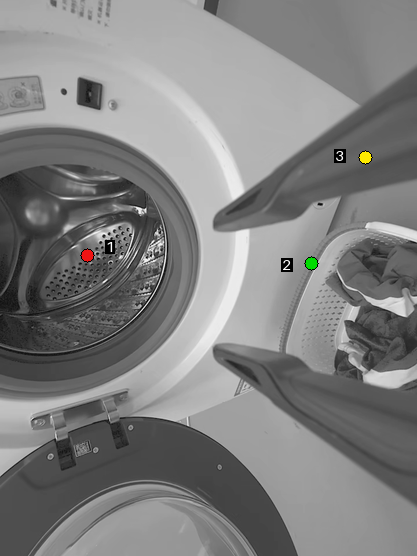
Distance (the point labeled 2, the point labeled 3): 41.9 cm.
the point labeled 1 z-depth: 71.8 cm.
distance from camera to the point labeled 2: 46.2 cm.
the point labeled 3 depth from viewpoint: 6.4 cm.
